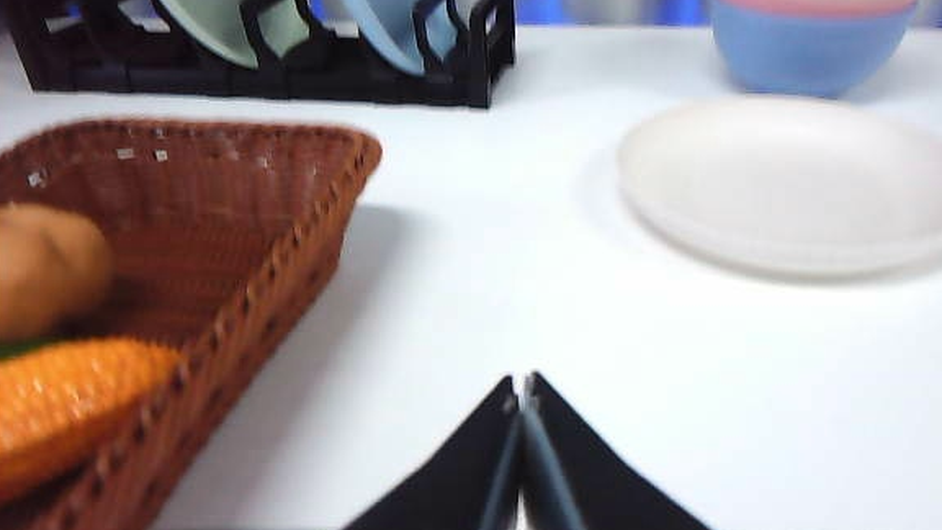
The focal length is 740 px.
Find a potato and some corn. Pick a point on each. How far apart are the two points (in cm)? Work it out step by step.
Potato: at (36, 265), depth: about 30.2 cm
Corn: at (61, 403), depth: about 25.3 cm
Offset in the image plane: about 6.1 cm
Depth offset = 30.2 - 25.3 = 4.9 cm
Distance = sqrt(offset in the image plane^2 + depth offset^2) = sqrt(6.1^2 + 4.9^2) = 7.8 cm
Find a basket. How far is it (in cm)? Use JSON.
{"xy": [300, 247], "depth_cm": 30.9}
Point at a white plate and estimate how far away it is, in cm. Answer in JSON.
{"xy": [800, 180], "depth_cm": 47.0}
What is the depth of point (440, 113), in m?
0.607
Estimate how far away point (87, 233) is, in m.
0.328
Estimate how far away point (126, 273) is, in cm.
38.9
